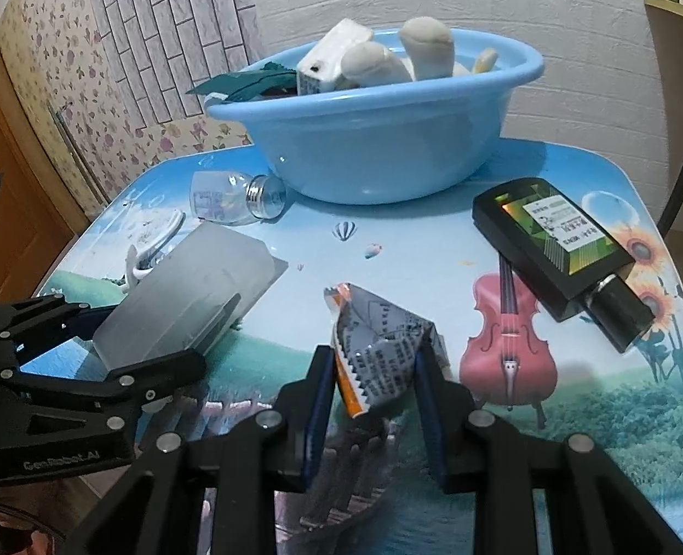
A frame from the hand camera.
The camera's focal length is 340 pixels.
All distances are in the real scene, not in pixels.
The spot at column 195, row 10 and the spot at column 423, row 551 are 1050 millimetres apart.
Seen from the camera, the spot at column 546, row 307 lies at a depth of 147 millimetres.
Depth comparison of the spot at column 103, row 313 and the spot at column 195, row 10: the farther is the spot at column 195, row 10.
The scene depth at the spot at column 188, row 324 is 152 millimetres.
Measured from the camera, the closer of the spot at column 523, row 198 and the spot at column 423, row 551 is the spot at column 423, row 551.
